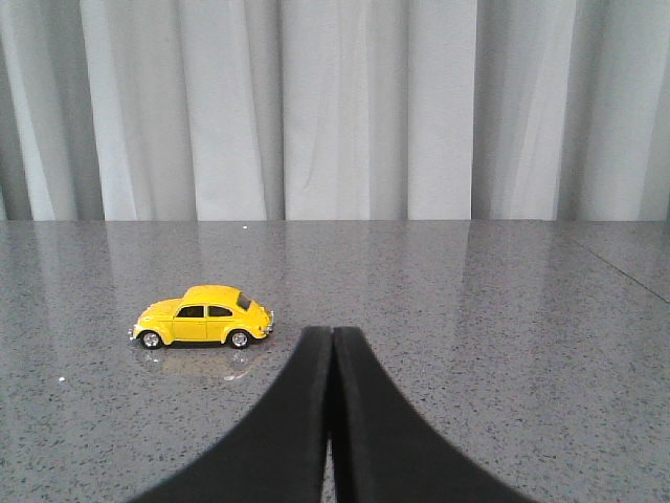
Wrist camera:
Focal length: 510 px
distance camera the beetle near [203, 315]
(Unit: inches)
15.9
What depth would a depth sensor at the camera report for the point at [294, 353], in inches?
3.9
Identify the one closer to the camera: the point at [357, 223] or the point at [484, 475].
point at [484, 475]
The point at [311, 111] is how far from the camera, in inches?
28.3
